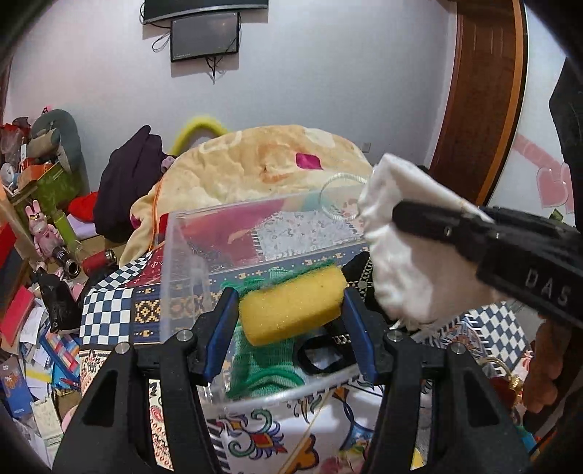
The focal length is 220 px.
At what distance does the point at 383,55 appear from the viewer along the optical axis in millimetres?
1173

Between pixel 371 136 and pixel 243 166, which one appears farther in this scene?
pixel 371 136

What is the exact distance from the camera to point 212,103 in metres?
1.152

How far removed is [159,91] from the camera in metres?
0.969

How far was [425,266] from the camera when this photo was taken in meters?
0.112

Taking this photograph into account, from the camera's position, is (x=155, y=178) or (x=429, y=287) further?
(x=155, y=178)

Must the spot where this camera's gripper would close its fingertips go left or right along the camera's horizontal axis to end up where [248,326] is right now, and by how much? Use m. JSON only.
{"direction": "left", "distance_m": 0.022}

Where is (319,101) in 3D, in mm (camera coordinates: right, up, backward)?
(191, 929, -1351)

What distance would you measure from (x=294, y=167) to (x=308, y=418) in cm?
61.7

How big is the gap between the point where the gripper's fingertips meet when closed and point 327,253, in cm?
12.9

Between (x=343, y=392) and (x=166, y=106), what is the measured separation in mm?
1523

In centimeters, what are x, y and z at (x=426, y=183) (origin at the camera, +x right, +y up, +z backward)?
(7.4, 2.9, -10.6)

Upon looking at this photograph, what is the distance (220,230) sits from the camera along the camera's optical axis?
0.202 meters

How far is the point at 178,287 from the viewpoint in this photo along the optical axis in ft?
0.472

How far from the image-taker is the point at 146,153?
2.056 ft

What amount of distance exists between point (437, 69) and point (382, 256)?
2.332 m

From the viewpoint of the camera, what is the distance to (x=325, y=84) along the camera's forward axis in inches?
50.07

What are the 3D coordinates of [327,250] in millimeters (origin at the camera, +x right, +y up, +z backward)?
(41, -17, -257)

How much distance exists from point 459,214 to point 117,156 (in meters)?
0.961

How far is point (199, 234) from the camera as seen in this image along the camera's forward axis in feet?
0.646

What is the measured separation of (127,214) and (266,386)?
64.6 centimetres

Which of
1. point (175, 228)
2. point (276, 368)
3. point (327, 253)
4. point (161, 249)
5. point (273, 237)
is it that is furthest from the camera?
point (161, 249)

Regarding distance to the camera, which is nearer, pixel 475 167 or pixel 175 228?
pixel 175 228

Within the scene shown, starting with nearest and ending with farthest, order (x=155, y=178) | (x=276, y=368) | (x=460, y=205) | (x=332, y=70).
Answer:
(x=460, y=205) < (x=276, y=368) < (x=155, y=178) < (x=332, y=70)

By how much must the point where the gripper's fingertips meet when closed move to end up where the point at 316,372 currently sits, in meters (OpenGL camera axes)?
(0.020, -0.073, -0.022)

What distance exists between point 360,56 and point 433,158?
4.358ft

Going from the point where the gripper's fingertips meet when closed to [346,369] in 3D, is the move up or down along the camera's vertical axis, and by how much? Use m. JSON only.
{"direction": "down", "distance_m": 0.033}
